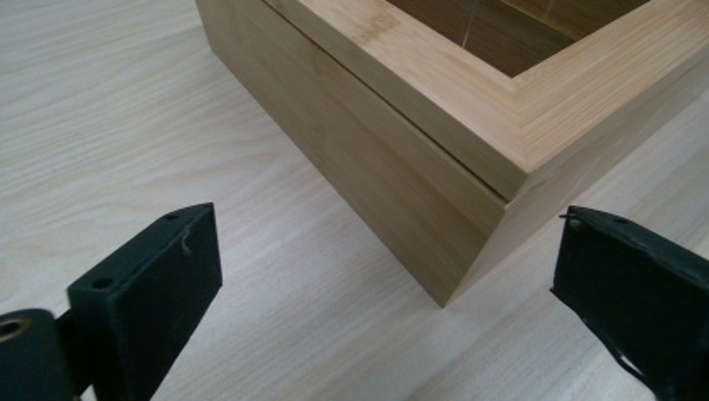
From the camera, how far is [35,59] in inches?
9.83

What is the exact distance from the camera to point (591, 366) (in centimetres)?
13.9

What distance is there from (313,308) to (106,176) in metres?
0.13

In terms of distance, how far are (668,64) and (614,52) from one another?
15 mm

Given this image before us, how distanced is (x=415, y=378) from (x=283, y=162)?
123 mm

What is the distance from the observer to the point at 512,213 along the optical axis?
101mm

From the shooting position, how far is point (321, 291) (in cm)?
15.6

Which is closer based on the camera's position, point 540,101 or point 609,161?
point 540,101

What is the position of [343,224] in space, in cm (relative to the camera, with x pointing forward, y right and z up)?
(17.5, -0.5, -1.1)

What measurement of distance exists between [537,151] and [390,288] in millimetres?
91

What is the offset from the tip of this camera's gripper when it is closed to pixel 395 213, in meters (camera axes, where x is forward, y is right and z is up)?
(0.032, 0.007, 0.003)

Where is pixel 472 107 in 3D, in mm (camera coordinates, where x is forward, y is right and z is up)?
(94, 31, 24)

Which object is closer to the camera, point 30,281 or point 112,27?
point 30,281

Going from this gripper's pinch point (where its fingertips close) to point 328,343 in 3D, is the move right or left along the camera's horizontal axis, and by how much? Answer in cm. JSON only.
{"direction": "left", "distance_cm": 2.0}

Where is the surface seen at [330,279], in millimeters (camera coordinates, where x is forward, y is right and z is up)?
(159, -11, -35)

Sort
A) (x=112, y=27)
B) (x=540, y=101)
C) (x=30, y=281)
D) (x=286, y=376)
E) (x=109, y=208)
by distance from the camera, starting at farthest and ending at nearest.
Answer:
(x=112, y=27), (x=109, y=208), (x=30, y=281), (x=286, y=376), (x=540, y=101)

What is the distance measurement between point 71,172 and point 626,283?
24.1 centimetres

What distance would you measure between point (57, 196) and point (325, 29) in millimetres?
165

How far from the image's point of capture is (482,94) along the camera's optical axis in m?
0.10

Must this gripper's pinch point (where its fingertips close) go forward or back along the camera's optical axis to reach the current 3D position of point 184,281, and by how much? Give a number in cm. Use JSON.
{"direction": "back", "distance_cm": 3.9}

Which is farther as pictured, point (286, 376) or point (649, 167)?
point (649, 167)

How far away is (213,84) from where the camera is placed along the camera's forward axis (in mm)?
235

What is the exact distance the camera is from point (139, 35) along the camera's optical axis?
26.7 cm

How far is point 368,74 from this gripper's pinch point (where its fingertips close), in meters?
0.05

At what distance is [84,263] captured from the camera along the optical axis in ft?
0.54

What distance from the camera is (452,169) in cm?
10.3

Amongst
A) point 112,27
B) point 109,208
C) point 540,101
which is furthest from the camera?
point 112,27
